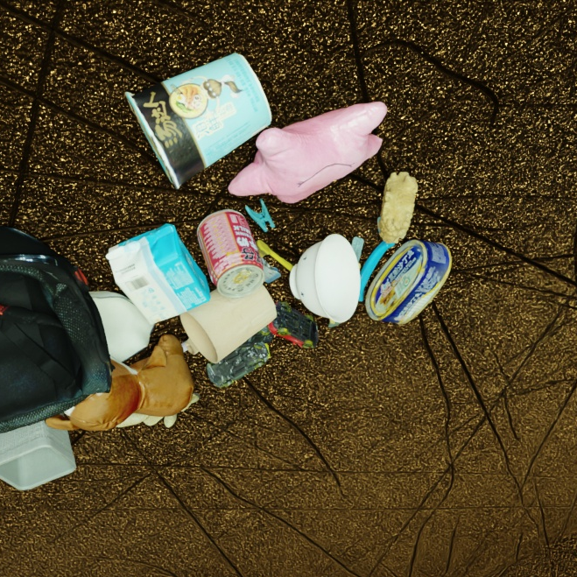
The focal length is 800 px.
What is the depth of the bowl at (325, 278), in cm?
108.9
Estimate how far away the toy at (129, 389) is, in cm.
107.1
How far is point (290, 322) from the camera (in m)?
1.177
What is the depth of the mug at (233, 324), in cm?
109.4
